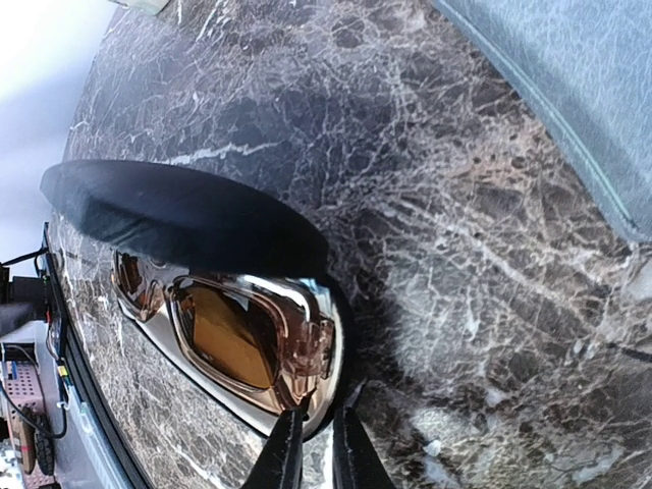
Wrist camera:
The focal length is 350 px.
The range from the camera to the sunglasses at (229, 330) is 4.3 in.
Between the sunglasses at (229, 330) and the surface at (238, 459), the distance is 3.0 in.
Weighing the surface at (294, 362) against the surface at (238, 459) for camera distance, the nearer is the surface at (294, 362).
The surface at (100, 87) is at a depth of 14.4 in.
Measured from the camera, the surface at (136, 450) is 8.3 in away.
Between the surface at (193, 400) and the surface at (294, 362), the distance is 3.9 in.
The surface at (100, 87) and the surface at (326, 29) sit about 15.3 in from each other.
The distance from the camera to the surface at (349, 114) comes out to 4.6 in.
